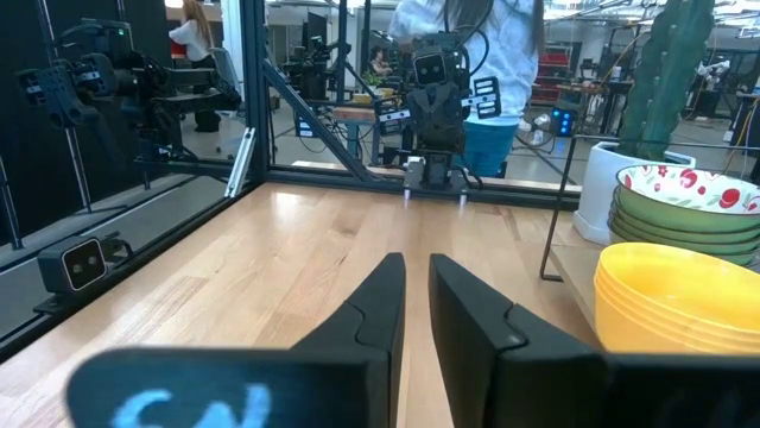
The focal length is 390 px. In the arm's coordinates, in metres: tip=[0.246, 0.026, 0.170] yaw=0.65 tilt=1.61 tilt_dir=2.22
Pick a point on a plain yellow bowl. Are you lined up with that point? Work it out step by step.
Plain yellow bowl: pixel (703, 281)
Going straight down, the gripper lands: below the image
Gap right in the image ≈ 0.252 m
Gap up in the image ≈ 0.170 m
Image right, in the arm's axes = (cos(yaw), sin(yaw)) = (cos(0.65), sin(0.65)) = (0.796, 0.605)
Image up, in the arm's axes = (-sin(yaw), cos(yaw)) = (-0.605, 0.796)
Move = gap right × image right + gap up × image up = 0.252 × (0.796, 0.605) + 0.170 × (-0.605, 0.796) = (0.098, 0.288) m
Target = tip + move = (0.246, 0.026) + (0.098, 0.288) = (0.344, 0.314) m
Length of the move = √(0.098² + 0.288²) = 0.304 m
Lined up (within 0.02 m)? 0.304 ≥ 0.02, so no
